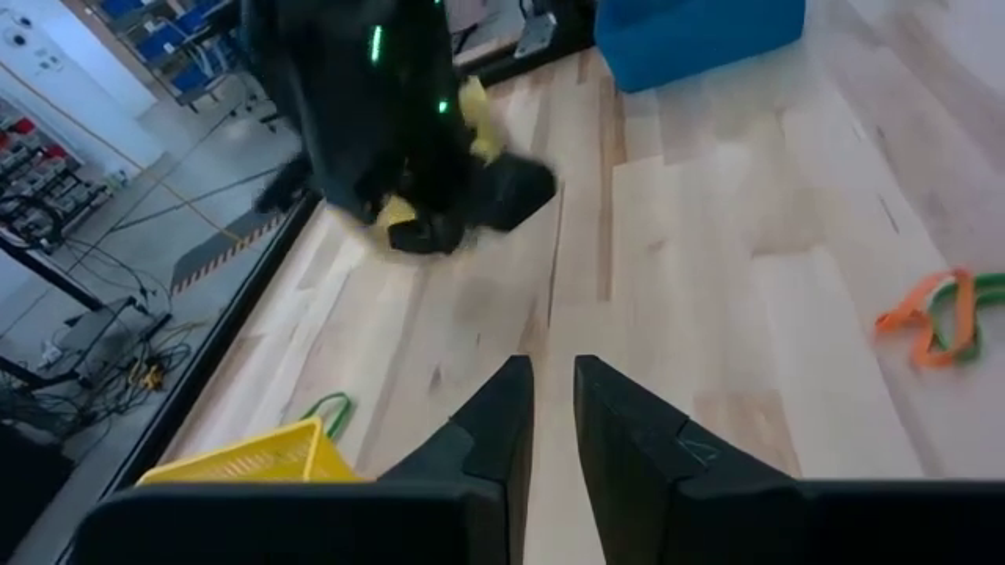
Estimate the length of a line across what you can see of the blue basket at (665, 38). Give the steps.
True size ≈ 16.5 cm
Edge pixels: (599, 46), (781, 46)
Size in pixels = 781 − 599 = 182 px
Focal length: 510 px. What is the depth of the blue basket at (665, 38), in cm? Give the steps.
Distance from the camera = focal length × true size ÷ size in pixels = 510 × 16.5 ÷ 182 = 46.2 cm
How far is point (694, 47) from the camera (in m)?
0.473
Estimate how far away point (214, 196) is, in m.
3.956
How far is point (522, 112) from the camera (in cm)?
60.2
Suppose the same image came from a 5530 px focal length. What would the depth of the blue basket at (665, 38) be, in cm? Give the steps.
Distance from the camera = focal length × true size ÷ size in pixels = 5530 × 16.5 ÷ 182 = 501.3 cm
